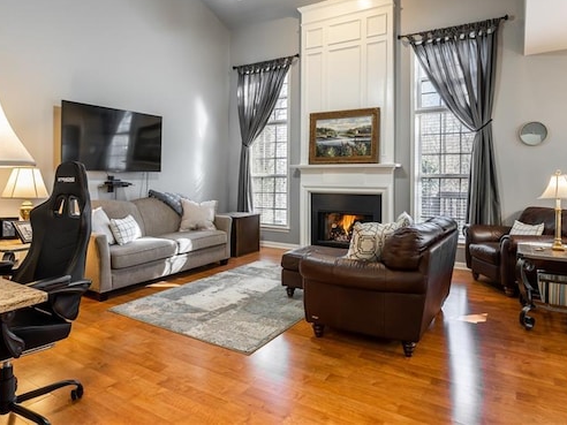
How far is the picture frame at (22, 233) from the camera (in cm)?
363.5
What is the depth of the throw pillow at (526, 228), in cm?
428.5
